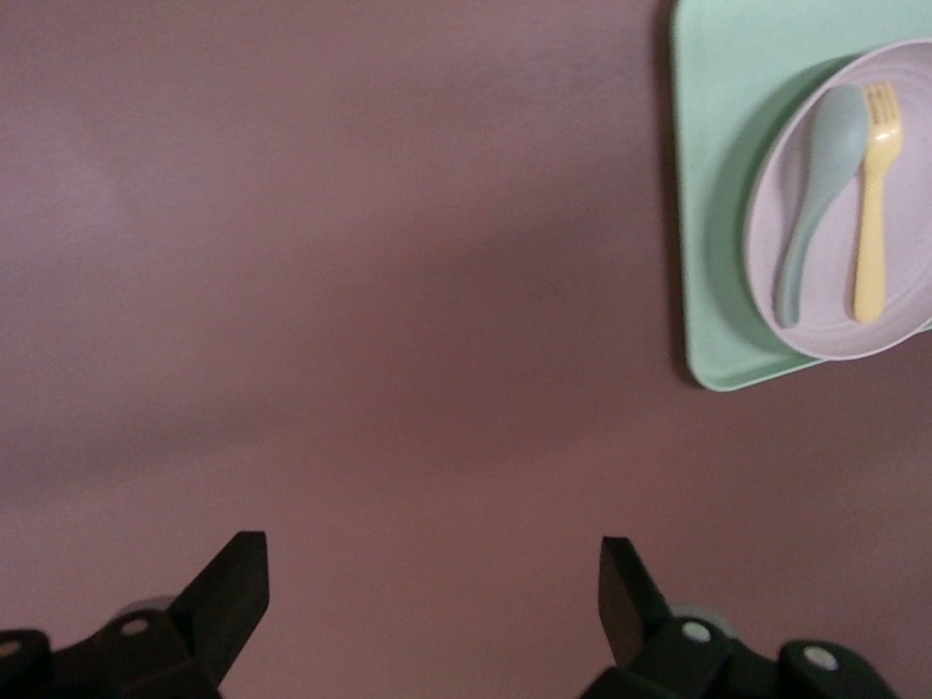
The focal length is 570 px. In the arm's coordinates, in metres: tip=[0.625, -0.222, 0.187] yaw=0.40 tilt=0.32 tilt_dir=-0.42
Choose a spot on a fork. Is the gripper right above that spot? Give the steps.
Fork: pixel (884, 144)
Where the gripper would land: (381, 364)
Error right in the picture ≈ 0.315 m
Error up in the picture ≈ 0.119 m
Picture right, in the arm's axes = (cos(yaw), sin(yaw)) = (cos(0.40), sin(0.40)) = (0.921, 0.389)
Picture up, in the arm's axes = (-sin(yaw), cos(yaw)) = (-0.389, 0.921)
Move = error right × picture right + error up × picture up = 0.315 × (0.921, 0.389) + 0.119 × (-0.389, 0.921) = (0.244, 0.232) m
Goal = tip + move = (0.625, -0.222) + (0.244, 0.232) = (0.869, 0.010) m
Length of the move = √(0.244² + 0.232²) = 0.337 m
Lined up (within 0.02 m)? 0.337 ≥ 0.02, so no
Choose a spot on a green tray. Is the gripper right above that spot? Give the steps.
Green tray: pixel (749, 57)
Where the gripper would land: (381, 364)
Error right in the picture ≈ 0.223 m
Error up in the picture ≈ 0.168 m
Picture right, in the arm's axes = (cos(yaw), sin(yaw)) = (cos(0.40), sin(0.40)) = (0.921, 0.389)
Picture up, in the arm's axes = (-sin(yaw), cos(yaw)) = (-0.389, 0.921)
Move = error right × picture right + error up × picture up = 0.223 × (0.921, 0.389) + 0.168 × (-0.389, 0.921) = (0.140, 0.241) m
Goal = tip + move = (0.625, -0.222) + (0.140, 0.241) = (0.765, 0.019) m
Length of the move = √(0.140² + 0.241²) = 0.279 m
Lined up (within 0.02 m)? 0.279 ≥ 0.02, so no
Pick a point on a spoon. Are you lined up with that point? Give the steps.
Spoon: pixel (839, 131)
Where the gripper would land: (381, 364)
Error right in the picture ≈ 0.274 m
Error up in the picture ≈ 0.126 m
Picture right, in the arm's axes = (cos(yaw), sin(yaw)) = (cos(0.40), sin(0.40)) = (0.921, 0.389)
Picture up, in the arm's axes = (-sin(yaw), cos(yaw)) = (-0.389, 0.921)
Move = error right × picture right + error up × picture up = 0.274 × (0.921, 0.389) + 0.126 × (-0.389, 0.921) = (0.203, 0.223) m
Goal = tip + move = (0.625, -0.222) + (0.203, 0.223) = (0.828, 0.001) m
Length of the move = √(0.203² + 0.223²) = 0.302 m
Lined up (within 0.02 m)? 0.302 ≥ 0.02, so no
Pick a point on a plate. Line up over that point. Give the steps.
Plate: pixel (826, 334)
Where the gripper would land: (381, 364)
Error right in the picture ≈ 0.312 m
Error up in the picture ≈ -0.007 m (measured in the arm's xy plane; from this camera angle, the point appears above the landing spot)
Picture right, in the arm's axes = (cos(yaw), sin(yaw)) = (cos(0.40), sin(0.40)) = (0.921, 0.389)
Picture up, in the arm's axes = (-sin(yaw), cos(yaw)) = (-0.389, 0.921)
Move = error right × picture right + error up × picture up = 0.312 × (0.921, 0.389) + (-0.007) × (-0.389, 0.921) = (0.290, 0.115) m
Goal = tip + move = (0.625, -0.222) + (0.290, 0.115) = (0.915, -0.107) m
Length of the move = √(0.290² + 0.115²) = 0.312 m
Lined up to begin with (within 0.02 m)? 0.312 ≥ 0.02, so no
